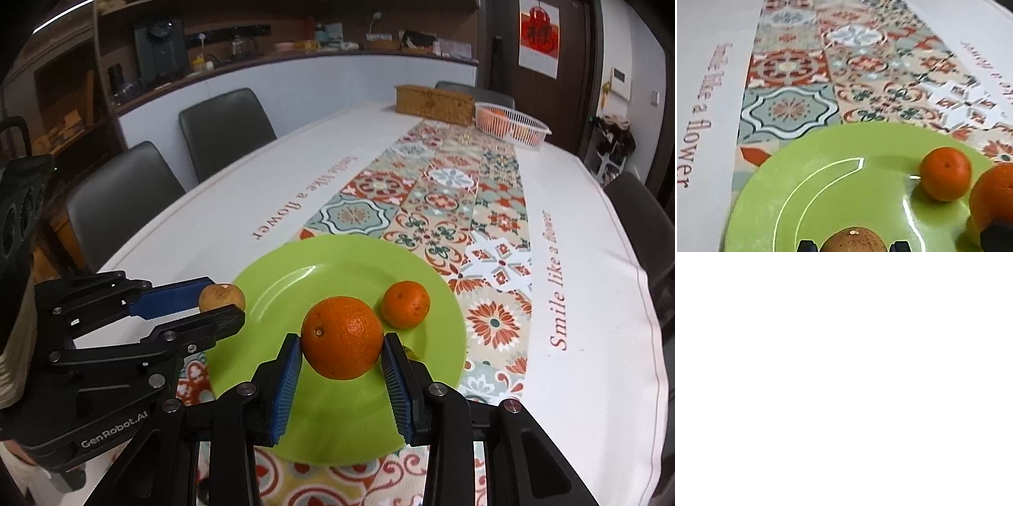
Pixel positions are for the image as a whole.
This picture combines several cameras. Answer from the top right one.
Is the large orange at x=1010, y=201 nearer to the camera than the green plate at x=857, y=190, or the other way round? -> The large orange.
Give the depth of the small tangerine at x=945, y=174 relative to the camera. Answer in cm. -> 22.2 centimeters.
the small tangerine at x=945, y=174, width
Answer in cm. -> 3.9 centimeters.
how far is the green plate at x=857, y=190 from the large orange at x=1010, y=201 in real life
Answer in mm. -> 135 millimeters.
